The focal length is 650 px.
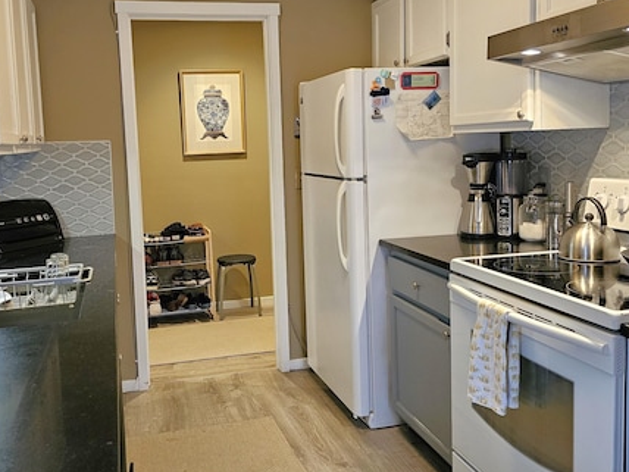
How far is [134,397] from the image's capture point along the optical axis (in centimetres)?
353

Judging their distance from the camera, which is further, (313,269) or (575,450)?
(313,269)

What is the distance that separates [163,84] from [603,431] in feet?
13.8

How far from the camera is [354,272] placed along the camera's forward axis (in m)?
3.02

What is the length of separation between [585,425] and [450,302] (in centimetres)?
76

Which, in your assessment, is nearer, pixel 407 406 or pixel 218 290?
pixel 407 406

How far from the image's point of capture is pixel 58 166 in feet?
11.1

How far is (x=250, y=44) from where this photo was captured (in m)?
5.12

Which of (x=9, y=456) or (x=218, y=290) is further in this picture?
(x=218, y=290)

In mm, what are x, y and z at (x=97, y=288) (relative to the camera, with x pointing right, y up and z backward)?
(-754, -183, -2213)

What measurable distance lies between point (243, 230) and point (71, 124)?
2.14m

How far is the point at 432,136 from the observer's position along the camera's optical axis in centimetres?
299

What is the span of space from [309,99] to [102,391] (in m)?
2.38

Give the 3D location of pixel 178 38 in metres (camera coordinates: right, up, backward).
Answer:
(-1.07, 1.55, -4.98)

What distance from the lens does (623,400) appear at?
1.60 meters

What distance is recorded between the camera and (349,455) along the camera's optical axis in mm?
2866

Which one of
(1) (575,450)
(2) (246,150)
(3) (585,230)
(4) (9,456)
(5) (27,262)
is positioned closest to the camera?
(4) (9,456)

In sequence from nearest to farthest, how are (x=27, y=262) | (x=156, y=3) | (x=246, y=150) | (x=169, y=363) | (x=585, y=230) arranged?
(x=585, y=230) < (x=27, y=262) < (x=156, y=3) < (x=169, y=363) < (x=246, y=150)

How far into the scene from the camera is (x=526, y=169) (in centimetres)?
295

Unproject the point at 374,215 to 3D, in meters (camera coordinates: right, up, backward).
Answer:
(0.27, 0.10, -2.98)

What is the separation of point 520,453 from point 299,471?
107 centimetres

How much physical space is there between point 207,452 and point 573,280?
177 cm

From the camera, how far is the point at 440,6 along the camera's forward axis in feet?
9.58
